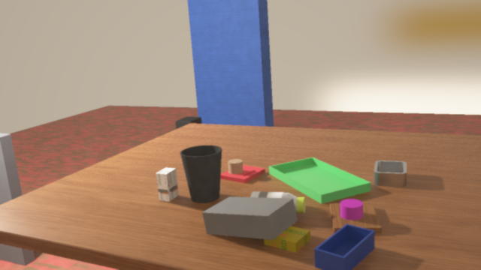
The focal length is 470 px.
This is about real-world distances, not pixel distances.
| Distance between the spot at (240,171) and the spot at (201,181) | 18 cm |
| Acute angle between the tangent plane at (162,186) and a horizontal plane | 90° |
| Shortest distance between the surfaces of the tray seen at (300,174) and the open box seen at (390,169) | 3 cm |
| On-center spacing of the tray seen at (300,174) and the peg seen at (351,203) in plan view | 22 cm |
